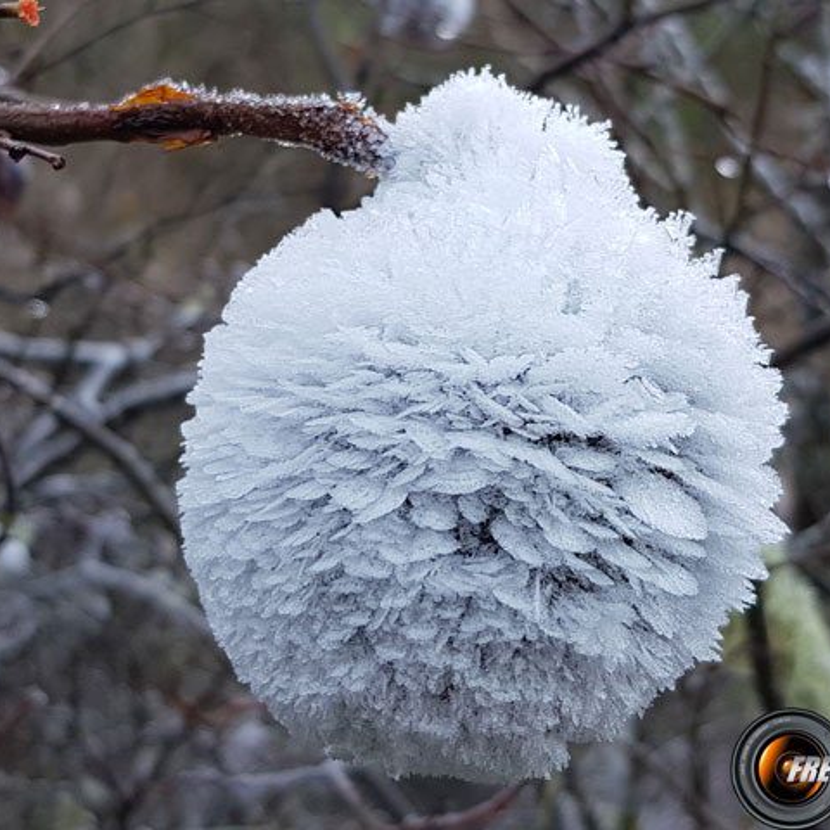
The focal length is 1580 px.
Input: What depth does the camera see the frost-covered fruit near (481, 452) at?
Output: The depth is 50 mm.
Input: Is the camera more than 90 mm away from the surface at (315, 552)?
Output: no
Input: I'm wondering how far the frost-covered fruit near (481, 452) is from the surface at (315, 552).
Output: They're about 6 mm apart.
